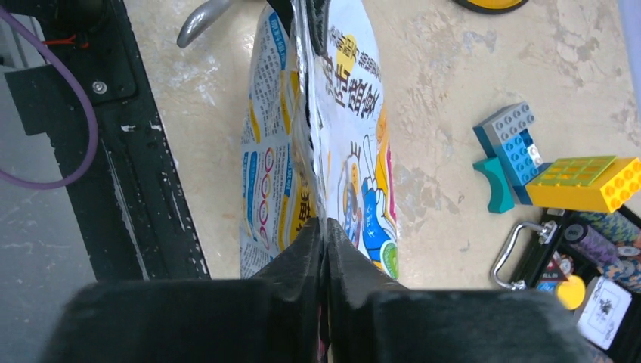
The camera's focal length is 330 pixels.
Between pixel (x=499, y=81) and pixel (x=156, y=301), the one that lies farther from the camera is pixel (x=499, y=81).
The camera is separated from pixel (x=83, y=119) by thirty-five centimetres.
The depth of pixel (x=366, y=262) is nine centimetres.
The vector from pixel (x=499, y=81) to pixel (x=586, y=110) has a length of sixteen centimetres.
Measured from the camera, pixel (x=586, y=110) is fifty-one centimetres away.
